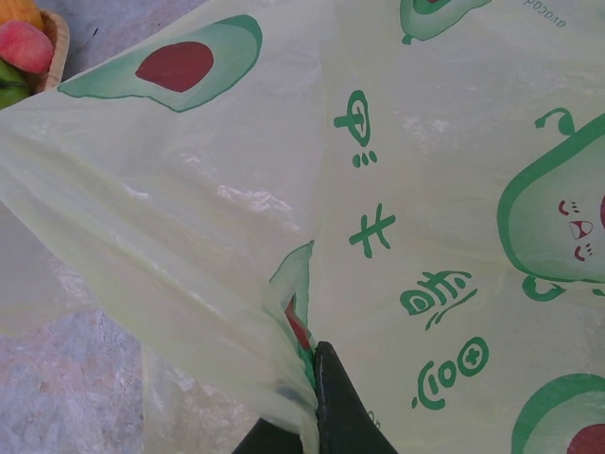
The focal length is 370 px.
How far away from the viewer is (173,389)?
0.799 feet

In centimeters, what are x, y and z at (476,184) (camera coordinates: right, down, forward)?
(10.7, -2.7, 23.0)

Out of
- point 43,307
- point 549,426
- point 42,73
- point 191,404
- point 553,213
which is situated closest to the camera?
point 549,426

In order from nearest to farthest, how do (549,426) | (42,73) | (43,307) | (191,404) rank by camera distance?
(549,426) → (191,404) → (43,307) → (42,73)

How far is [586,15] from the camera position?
0.744 ft

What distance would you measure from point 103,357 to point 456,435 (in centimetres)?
24.1

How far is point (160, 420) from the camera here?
0.786 ft

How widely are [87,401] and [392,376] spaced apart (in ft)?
0.711

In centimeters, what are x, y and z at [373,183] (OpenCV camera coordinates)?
(4.4, -2.9, 24.2)

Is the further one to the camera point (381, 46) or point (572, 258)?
point (381, 46)

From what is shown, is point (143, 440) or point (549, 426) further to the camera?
point (143, 440)

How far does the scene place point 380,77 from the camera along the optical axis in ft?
0.803

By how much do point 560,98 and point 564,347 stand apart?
148mm

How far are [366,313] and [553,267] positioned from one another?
11.0 cm

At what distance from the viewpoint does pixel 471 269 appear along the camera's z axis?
0.221 meters

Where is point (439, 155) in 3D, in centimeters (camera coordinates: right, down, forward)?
(8.6, -4.6, 23.8)

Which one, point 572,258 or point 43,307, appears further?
point 43,307

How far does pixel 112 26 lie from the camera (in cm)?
37.5

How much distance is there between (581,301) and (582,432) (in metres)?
0.066

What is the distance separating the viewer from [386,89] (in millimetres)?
245

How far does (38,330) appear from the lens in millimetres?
293

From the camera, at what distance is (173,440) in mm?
231

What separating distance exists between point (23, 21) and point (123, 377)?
332 mm
